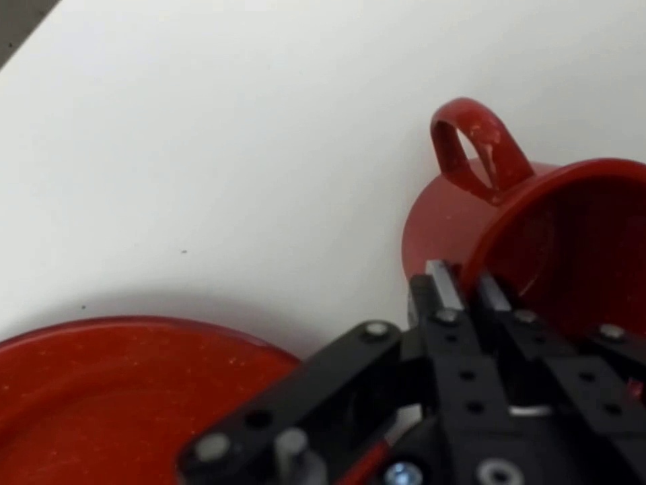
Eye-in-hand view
<question>Range to the red mug near (451, 215)? Round it.</question>
<answer>19 centimeters</answer>
<question>Which is further off, the point at (528, 436) or the point at (219, 177)?</question>
<answer>the point at (219, 177)</answer>
<question>Tell me the distance from the camera to the point at (1, 85). Round it.</question>
<answer>22 centimeters</answer>
<question>Could you work out the distance between the point at (219, 177) and the flat red plate near (100, 403)? Round it.</question>
<answer>12 centimeters</answer>
<question>Tell me how far into the scene the flat red plate near (100, 403) sits, measured from the camera. Round it.</question>
<answer>24 centimeters</answer>
